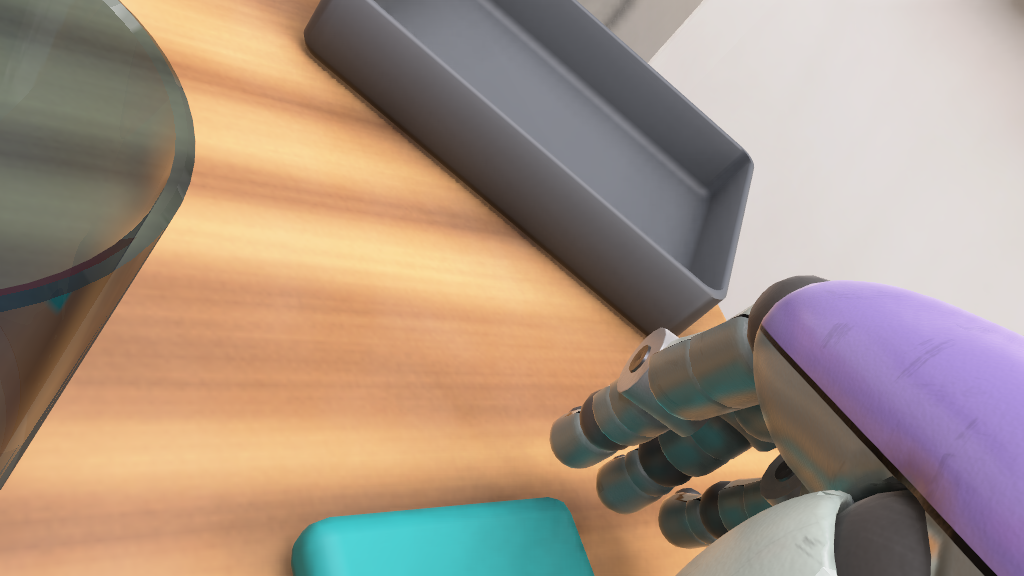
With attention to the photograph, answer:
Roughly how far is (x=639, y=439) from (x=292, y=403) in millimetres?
77

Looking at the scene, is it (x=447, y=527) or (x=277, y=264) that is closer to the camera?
(x=447, y=527)

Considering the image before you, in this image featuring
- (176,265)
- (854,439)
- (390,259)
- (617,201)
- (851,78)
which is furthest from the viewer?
(851,78)

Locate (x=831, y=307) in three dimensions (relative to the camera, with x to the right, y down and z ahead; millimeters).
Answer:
(41, 2, 109)

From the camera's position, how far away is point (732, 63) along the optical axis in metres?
0.630

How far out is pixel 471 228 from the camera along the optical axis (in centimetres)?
27.2

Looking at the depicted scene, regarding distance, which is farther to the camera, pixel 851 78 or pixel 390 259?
pixel 851 78

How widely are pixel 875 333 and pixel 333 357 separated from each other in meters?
0.139

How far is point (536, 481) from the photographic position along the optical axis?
0.223 meters

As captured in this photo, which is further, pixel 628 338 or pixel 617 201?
pixel 617 201

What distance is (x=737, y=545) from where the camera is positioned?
0.084 m

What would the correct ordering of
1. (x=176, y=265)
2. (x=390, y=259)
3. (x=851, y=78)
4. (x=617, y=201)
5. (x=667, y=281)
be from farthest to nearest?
(x=851, y=78) → (x=617, y=201) → (x=667, y=281) → (x=390, y=259) → (x=176, y=265)

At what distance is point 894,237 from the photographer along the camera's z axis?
0.527 m

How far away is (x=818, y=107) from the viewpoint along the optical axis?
1.883 feet

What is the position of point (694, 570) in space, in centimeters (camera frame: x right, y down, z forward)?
(1.8, 2.8, 8.6)

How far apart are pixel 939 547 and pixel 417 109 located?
0.226 meters

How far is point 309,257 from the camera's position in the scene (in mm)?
223

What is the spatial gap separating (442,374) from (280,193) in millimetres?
65

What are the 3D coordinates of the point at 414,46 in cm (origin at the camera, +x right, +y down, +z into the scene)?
(-3.0, -7.3, 26.2)

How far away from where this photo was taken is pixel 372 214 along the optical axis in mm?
248

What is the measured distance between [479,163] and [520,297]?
0.046 metres

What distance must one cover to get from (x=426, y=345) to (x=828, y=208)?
0.410m

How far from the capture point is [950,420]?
0.259 feet
